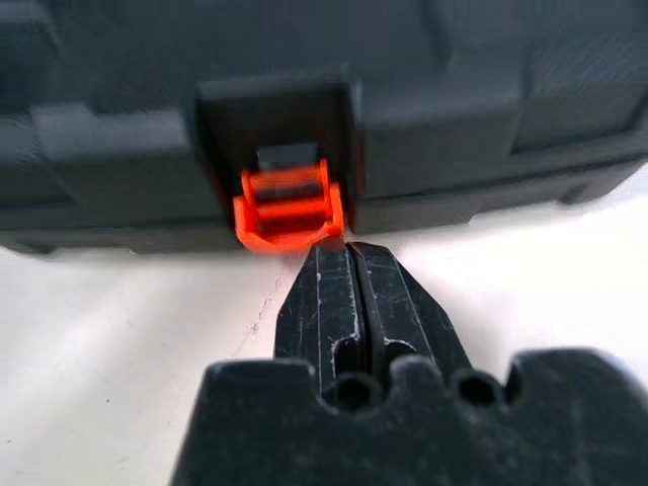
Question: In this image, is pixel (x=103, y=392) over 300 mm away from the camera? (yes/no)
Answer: no

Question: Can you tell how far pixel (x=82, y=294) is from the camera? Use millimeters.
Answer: about 132 mm

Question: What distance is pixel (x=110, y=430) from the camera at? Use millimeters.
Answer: about 111 mm

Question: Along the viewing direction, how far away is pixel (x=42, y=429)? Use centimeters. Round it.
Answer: about 11 cm

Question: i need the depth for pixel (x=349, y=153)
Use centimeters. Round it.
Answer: about 10 cm

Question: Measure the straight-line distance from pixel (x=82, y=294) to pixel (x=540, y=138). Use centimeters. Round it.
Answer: about 14 cm

